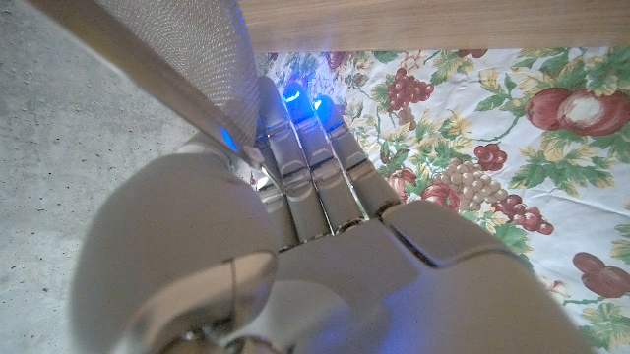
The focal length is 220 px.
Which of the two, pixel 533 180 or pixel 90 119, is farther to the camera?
pixel 90 119

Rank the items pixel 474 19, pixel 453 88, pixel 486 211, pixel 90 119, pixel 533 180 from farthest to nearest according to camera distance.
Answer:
pixel 90 119
pixel 453 88
pixel 486 211
pixel 533 180
pixel 474 19

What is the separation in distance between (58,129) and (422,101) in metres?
0.819

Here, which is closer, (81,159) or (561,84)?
(561,84)

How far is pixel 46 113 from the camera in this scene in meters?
0.499

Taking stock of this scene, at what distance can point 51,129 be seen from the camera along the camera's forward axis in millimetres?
511

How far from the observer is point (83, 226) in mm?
608

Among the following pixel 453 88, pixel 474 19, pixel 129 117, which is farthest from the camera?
pixel 129 117

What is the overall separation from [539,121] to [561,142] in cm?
3.7

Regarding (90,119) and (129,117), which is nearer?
(90,119)

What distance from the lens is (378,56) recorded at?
19.61 inches

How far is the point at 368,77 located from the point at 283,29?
0.218 meters

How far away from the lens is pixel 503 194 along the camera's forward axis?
35.8 centimetres

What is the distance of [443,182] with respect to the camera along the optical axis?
416 millimetres

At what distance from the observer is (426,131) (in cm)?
43.5

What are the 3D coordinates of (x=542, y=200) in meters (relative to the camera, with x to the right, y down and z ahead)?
(0.346, 0.025, 0.327)

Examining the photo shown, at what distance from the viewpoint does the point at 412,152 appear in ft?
1.488

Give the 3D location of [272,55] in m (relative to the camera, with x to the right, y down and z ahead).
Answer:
(-0.130, -0.402, 0.761)

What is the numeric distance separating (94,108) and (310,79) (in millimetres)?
560

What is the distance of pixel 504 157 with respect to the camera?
357 mm

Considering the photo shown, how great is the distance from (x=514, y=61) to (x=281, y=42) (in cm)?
50.5

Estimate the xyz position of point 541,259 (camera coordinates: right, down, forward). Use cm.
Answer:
(34.5, 10.5, 32.8)

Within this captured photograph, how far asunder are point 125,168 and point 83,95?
18.7cm
